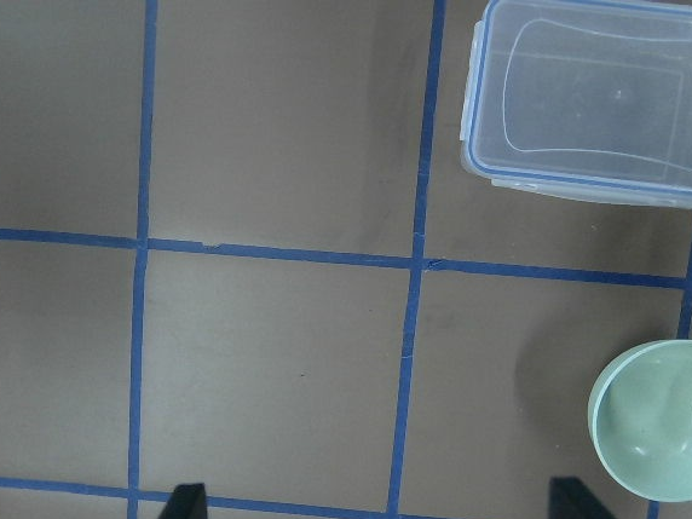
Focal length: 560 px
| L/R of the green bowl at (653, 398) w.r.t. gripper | right |
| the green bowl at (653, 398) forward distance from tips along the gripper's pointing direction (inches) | 13 |
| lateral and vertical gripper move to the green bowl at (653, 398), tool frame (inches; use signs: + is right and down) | (11, 3) |
